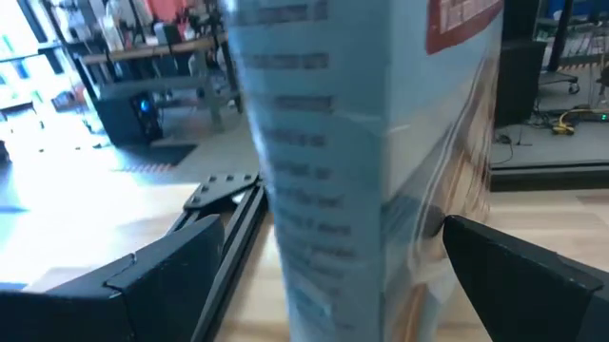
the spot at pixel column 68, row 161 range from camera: 2.88 metres
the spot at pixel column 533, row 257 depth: 0.07 metres
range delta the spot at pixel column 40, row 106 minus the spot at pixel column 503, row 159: 1.50 metres
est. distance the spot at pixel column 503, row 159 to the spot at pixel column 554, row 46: 1.90 metres
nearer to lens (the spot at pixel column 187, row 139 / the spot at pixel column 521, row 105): The spot at pixel column 521, row 105
